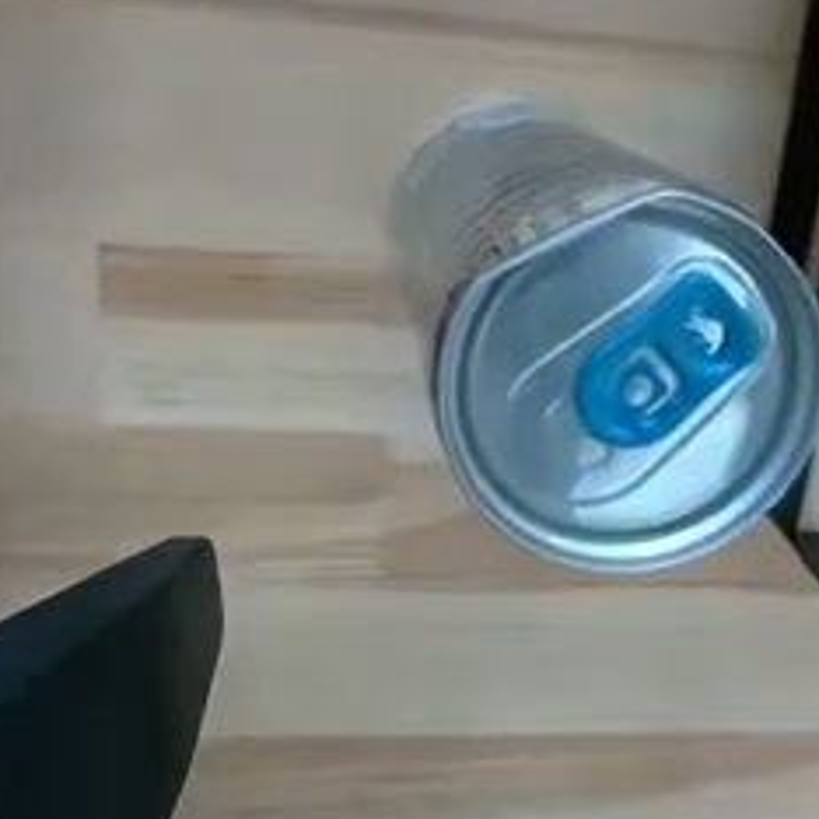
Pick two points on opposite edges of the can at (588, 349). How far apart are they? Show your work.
Actual size ≈ 5.1 cm
Edge pixels: (500, 526), (675, 176)
Apparent size = √((675 - 500)² + (526 - 176)²) = 391 px
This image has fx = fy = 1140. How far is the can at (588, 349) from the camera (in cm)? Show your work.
Depth = focal length × actual size / apparent size = 1140 × 5.1 / 391 = 14.9 cm
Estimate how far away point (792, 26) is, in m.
0.27
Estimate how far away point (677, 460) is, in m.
0.15
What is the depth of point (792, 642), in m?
0.32
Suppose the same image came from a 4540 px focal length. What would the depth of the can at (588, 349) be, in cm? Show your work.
Depth = focal length × actual size / apparent size = 4540 × 5.1 / 391 = 59.2 cm
